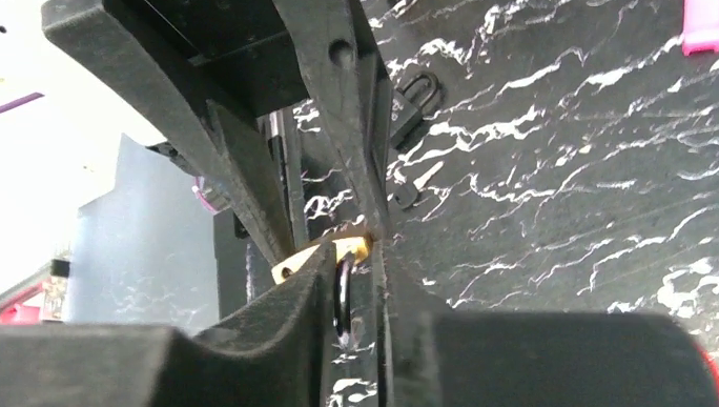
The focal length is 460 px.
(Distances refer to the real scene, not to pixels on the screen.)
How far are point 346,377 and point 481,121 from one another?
284 mm

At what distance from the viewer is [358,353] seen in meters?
0.45

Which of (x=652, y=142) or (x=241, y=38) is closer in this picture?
(x=241, y=38)

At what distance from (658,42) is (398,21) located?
0.29m

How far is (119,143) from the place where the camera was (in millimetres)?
868

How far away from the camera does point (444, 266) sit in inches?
16.69

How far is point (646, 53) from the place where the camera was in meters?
0.38

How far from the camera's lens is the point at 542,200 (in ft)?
1.28

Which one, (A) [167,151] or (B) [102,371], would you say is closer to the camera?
(B) [102,371]

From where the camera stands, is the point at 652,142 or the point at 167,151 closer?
the point at 652,142

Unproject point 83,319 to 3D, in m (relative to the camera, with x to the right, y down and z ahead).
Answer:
(-0.446, 0.187, 0.754)

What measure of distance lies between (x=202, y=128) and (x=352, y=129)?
0.05 m

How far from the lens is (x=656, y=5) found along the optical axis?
0.38m

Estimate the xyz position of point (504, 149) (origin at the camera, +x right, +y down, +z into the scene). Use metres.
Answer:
(0.137, -0.051, 0.424)

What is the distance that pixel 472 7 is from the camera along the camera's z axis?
1.626 feet

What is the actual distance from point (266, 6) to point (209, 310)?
1.652 ft

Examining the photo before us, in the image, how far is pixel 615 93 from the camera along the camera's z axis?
0.38 metres

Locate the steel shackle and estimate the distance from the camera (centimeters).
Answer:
(343, 301), 13.6 centimeters
